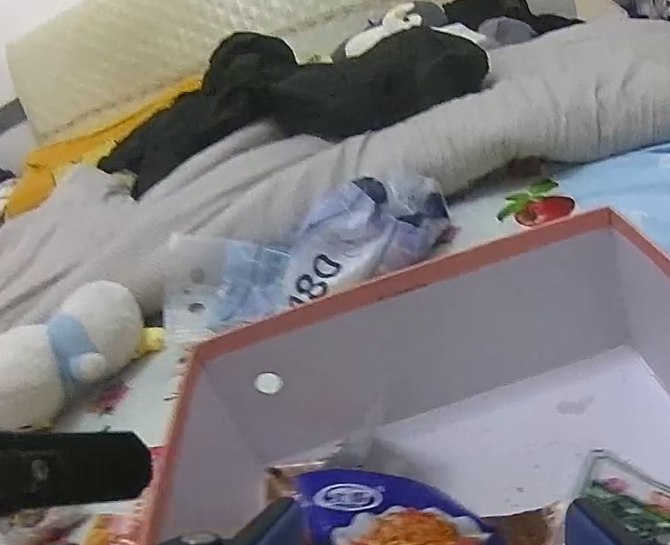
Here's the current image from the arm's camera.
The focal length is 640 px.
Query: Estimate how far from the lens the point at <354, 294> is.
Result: 430 mm
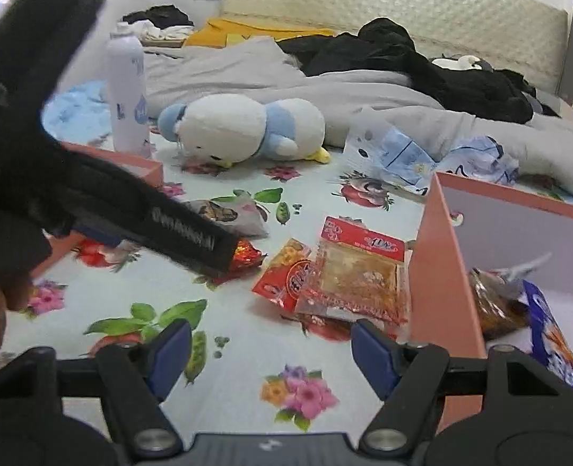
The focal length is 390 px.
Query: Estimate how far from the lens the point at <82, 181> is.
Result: 132 mm
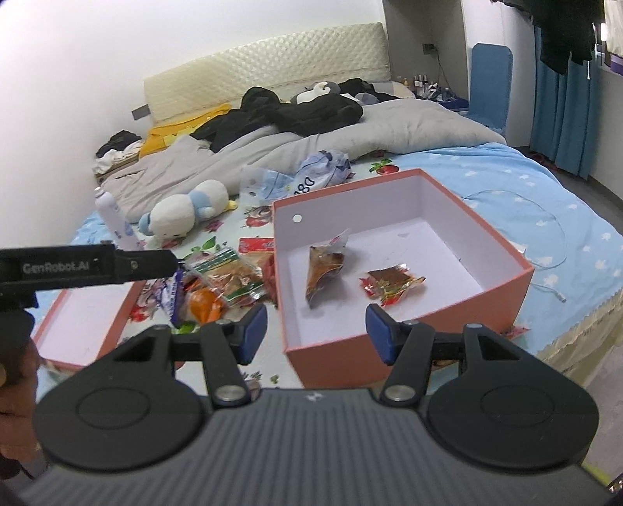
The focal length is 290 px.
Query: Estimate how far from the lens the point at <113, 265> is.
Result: 121 mm
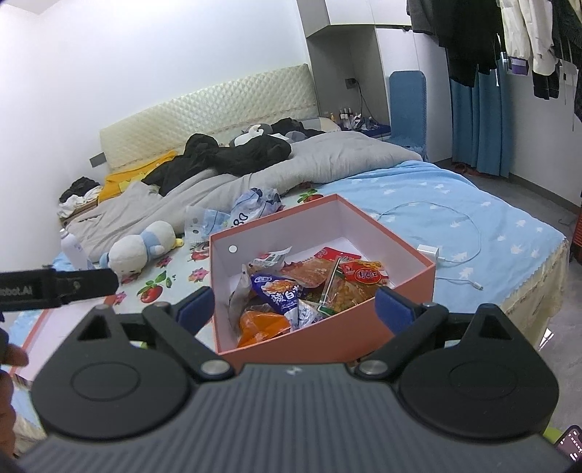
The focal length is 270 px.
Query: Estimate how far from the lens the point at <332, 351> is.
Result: 321 mm
